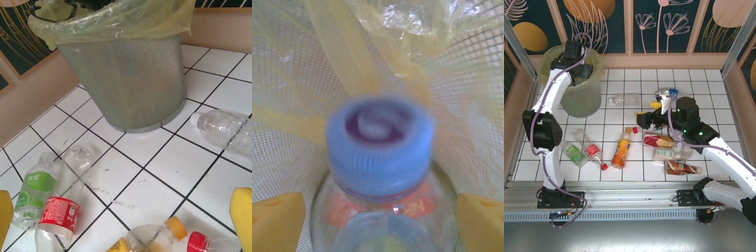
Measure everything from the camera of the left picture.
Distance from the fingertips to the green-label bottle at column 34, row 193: 15.0 inches.
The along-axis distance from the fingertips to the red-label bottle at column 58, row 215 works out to 7.4 inches.
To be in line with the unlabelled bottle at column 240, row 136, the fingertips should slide 7.8 inches right.
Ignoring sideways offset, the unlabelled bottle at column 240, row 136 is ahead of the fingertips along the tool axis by 9.5 inches.
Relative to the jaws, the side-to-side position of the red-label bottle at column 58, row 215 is 3.8 inches left.
